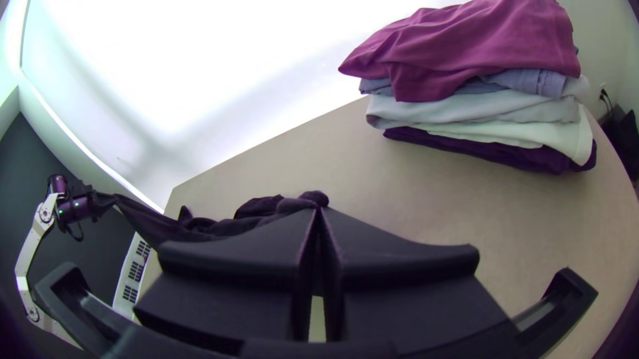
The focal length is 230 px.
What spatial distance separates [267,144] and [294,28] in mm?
294

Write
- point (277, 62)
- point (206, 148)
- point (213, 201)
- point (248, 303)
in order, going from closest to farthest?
point (248, 303), point (277, 62), point (213, 201), point (206, 148)

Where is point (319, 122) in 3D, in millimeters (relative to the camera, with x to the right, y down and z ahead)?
(0, -67, 510)

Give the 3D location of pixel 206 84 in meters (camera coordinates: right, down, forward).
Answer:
(-0.301, -0.181, 0.533)

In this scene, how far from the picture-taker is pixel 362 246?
0.165ft

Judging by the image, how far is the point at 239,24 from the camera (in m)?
0.426

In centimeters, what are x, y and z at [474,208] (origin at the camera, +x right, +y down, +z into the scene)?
(18.6, 6.8, 22.3)

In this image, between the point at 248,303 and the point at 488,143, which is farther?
the point at 488,143

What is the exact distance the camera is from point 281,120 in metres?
0.616

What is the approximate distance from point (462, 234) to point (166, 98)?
0.754 metres

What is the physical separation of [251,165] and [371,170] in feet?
1.061

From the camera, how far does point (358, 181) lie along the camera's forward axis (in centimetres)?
35.3

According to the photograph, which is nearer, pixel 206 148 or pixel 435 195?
pixel 435 195

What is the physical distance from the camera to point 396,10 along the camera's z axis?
399 millimetres

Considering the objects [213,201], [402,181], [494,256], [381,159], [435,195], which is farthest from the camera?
[213,201]

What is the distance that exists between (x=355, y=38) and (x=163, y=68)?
50.8 centimetres

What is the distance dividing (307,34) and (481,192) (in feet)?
1.442

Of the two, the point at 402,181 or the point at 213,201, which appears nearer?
the point at 402,181

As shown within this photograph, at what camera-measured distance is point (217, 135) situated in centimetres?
66.1

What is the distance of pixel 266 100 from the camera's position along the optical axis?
57.1cm

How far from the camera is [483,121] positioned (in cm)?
20.7

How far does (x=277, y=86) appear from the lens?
0.542 metres

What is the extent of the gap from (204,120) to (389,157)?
1.769 feet
